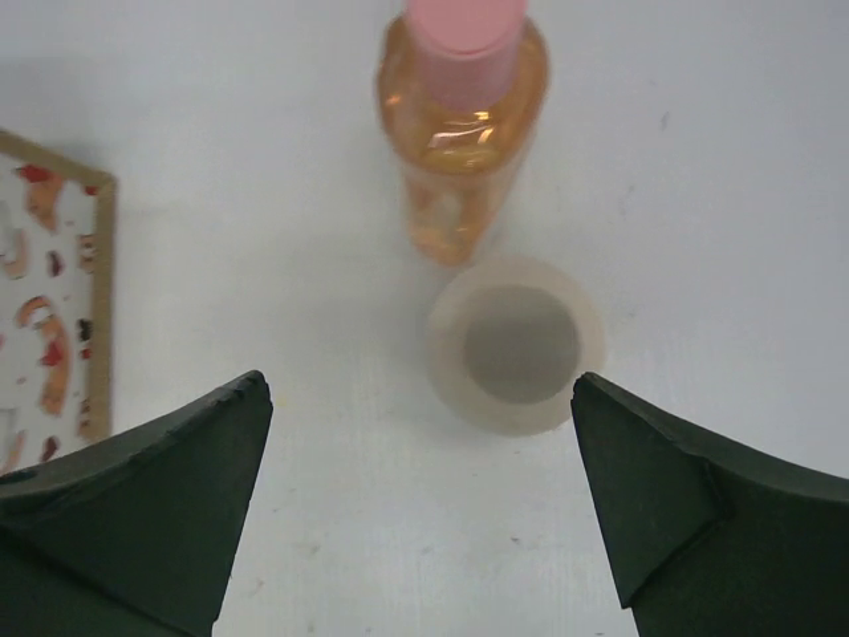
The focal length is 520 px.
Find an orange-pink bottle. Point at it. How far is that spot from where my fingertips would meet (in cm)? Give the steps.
Where the fingertips would meet: at (421, 383), depth: about 14.9 cm
Orange-pink bottle: at (464, 65), depth: about 13.8 cm
Forward = object depth - fingertip depth = 13.8 - 14.9 = -1.1 cm
Right of the fingertips: about 1.2 cm
Down from the fingertips: about -8.6 cm
Total distance = sqrt(forward^2 + right^2 + down^2) = sqrt((-1.1)^2 + 1.2^2 + (-8.6)^2) = 8.8 cm
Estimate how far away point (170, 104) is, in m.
0.346
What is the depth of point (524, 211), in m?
0.326
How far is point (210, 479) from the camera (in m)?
0.108
